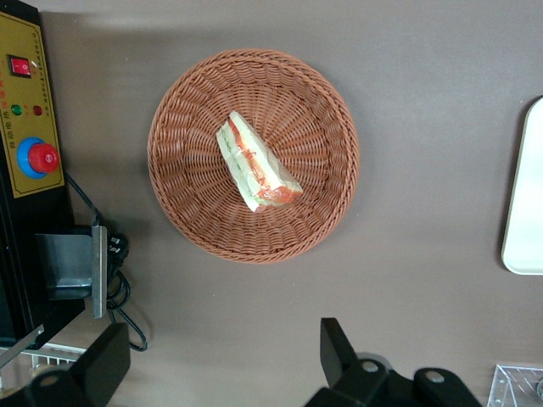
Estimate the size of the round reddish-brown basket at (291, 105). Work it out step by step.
Real size ≈ 29.1 cm
Edges: (253, 49), (253, 262)
Apparent size = 262 − 49 = 213 px
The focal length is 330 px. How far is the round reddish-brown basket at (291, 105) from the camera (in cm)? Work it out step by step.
Distance = focal length × real size ÷ apparent size = 330 × 29.1 ÷ 213 = 45.1 cm
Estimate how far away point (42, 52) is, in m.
0.476
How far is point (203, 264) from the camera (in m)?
0.556
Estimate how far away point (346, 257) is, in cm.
52.9
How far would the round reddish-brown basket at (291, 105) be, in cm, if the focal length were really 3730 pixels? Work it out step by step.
Distance = focal length × real size ÷ apparent size = 3730 × 29.1 ÷ 213 = 509.6 cm
